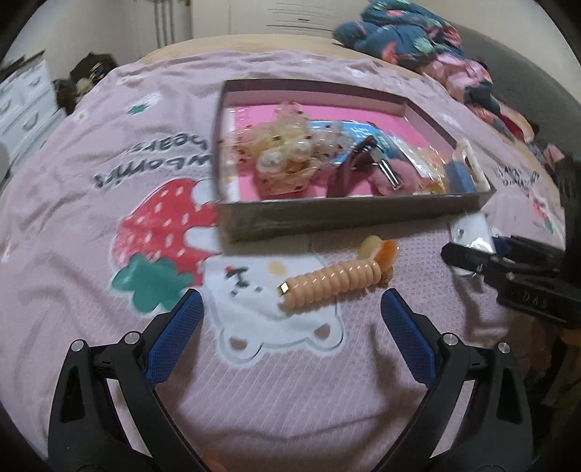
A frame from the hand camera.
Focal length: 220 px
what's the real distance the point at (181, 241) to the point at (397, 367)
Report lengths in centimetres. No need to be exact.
approx. 16 cm
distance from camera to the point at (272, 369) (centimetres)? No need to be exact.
approx. 10 cm
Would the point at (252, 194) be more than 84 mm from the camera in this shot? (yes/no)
yes
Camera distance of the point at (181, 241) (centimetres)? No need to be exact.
approx. 14 cm
